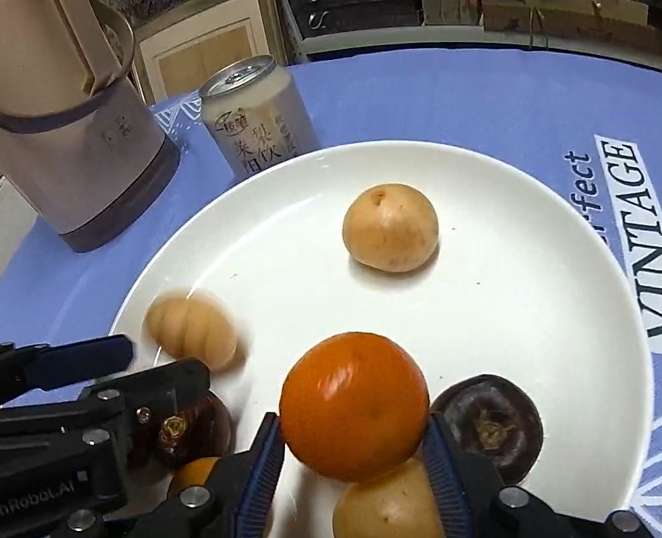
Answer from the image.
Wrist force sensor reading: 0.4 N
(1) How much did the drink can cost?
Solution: Can't tell from the photo.
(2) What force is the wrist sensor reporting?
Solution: The wrist sensor reports 0.4 N.
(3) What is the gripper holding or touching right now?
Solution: It has a round orange fruit between its fingers.
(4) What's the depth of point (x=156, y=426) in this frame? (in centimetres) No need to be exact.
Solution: 15 cm.
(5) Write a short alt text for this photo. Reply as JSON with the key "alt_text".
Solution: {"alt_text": "A robot gripper above a white plate of fruit and vegetables on a blue tablecloth, with a drink can behind it."}
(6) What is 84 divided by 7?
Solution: 12
